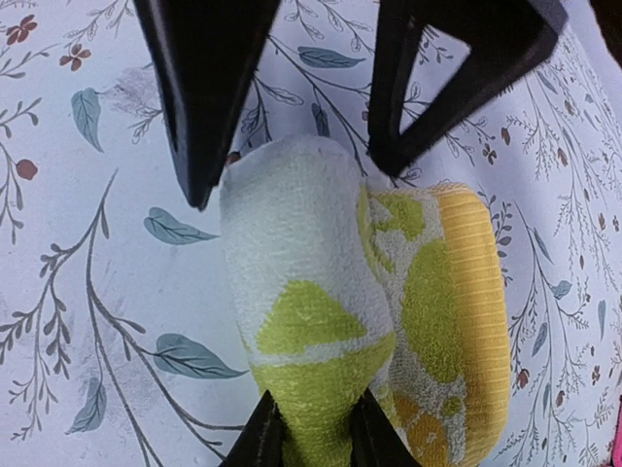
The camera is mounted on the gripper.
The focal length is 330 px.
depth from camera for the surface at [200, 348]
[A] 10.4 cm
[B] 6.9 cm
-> [A] 10.4 cm
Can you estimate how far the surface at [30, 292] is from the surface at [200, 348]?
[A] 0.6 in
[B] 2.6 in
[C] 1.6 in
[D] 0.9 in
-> [B] 2.6 in
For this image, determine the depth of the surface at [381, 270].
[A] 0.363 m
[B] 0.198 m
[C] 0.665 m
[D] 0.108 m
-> [D] 0.108 m
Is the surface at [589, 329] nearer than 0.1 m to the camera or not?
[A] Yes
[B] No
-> [B] No
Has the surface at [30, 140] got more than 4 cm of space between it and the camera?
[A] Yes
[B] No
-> [A] Yes
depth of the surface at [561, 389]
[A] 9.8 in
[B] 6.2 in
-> [B] 6.2 in
